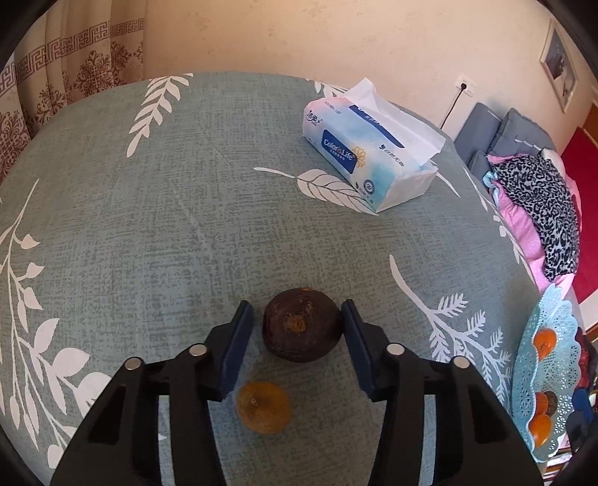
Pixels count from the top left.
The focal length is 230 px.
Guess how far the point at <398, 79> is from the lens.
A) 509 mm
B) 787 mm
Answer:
B
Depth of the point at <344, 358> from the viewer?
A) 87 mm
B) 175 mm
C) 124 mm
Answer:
C
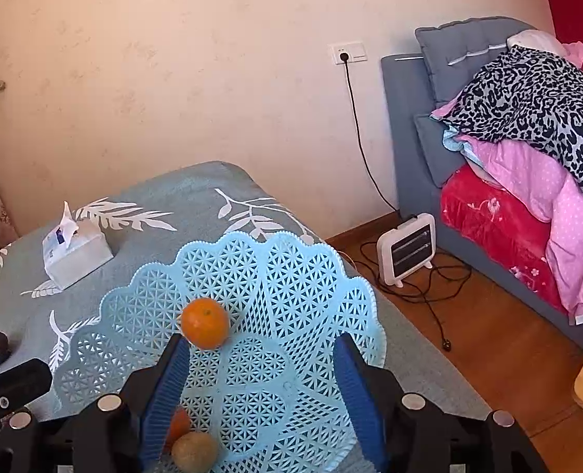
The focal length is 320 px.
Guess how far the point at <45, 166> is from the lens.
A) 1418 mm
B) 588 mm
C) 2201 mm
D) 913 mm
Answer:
D
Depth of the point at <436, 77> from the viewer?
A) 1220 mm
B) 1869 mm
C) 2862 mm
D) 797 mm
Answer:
A
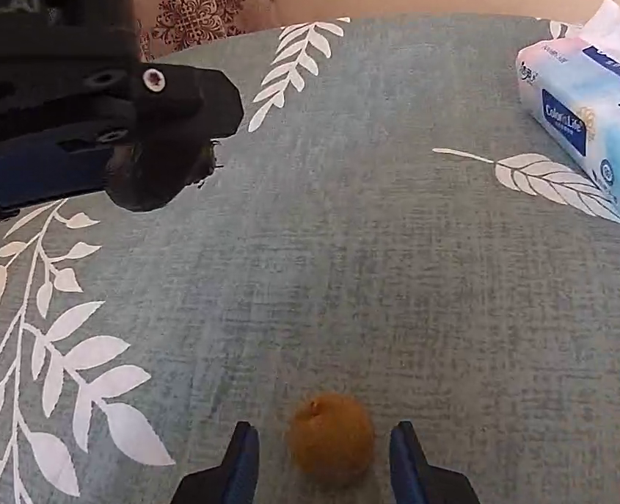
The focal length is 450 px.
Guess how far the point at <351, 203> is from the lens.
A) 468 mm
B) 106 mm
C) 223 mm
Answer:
C
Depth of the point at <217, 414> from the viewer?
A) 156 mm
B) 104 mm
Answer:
A
